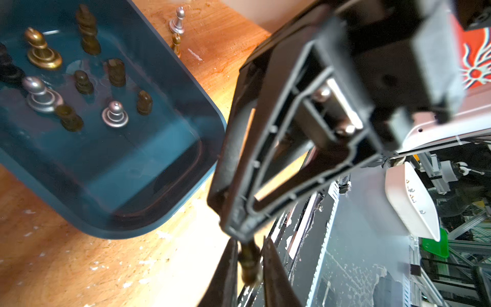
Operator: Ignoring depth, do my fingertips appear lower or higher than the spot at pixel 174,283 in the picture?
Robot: Higher
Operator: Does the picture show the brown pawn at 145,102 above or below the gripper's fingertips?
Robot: Above
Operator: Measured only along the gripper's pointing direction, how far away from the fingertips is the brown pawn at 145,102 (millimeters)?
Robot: 146 millimeters
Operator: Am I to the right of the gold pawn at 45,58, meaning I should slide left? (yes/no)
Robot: Yes
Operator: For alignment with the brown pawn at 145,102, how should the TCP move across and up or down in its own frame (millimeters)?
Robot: Left: 123 millimeters, up: 40 millimeters
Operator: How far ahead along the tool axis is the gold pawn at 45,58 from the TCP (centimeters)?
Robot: 13.7 centimeters
